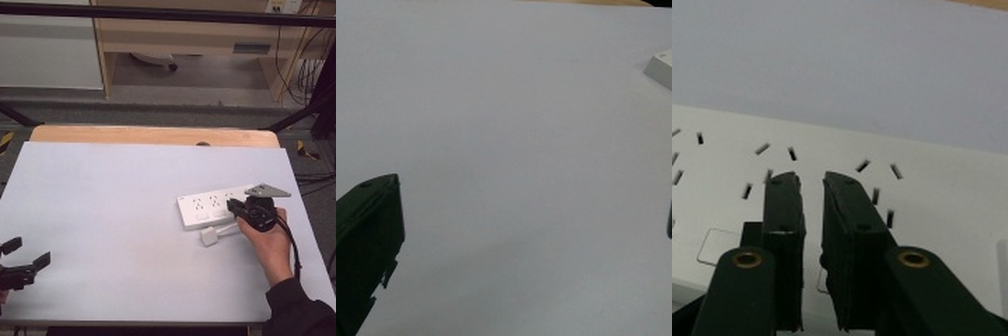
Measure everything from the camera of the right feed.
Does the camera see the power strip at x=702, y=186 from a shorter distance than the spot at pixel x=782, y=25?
yes
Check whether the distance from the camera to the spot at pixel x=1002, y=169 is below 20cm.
yes
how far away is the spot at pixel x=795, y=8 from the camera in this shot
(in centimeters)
Approximately 27.8cm.
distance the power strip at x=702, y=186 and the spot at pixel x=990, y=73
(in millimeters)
Roughly 187mm in a straight line.
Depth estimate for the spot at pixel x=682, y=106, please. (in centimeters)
The spot at pixel x=682, y=106 sits about 16.9cm away.
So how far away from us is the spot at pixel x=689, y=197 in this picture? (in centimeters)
13.7cm or so.
